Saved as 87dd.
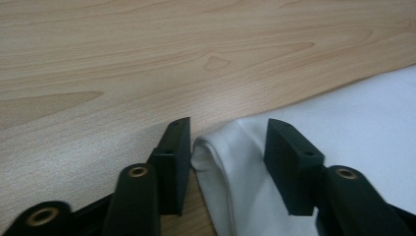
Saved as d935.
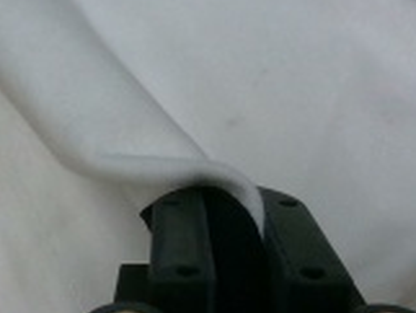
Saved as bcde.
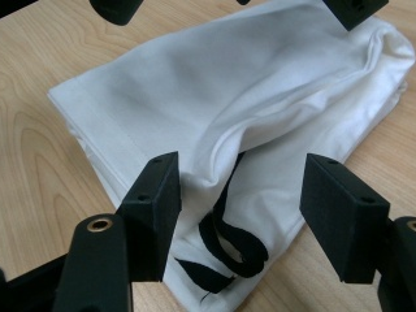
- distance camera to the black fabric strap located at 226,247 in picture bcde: 11.7 centimetres
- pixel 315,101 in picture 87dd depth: 13.6 centimetres
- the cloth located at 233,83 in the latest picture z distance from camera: 17.8 centimetres
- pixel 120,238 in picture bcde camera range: 6.2 centimetres
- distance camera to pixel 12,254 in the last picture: 16.6 centimetres
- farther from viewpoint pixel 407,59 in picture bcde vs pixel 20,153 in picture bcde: pixel 20,153 in picture bcde
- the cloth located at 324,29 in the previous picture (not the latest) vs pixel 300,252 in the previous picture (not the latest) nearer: pixel 300,252 in the previous picture (not the latest)
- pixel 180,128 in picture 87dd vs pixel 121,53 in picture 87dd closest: pixel 180,128 in picture 87dd
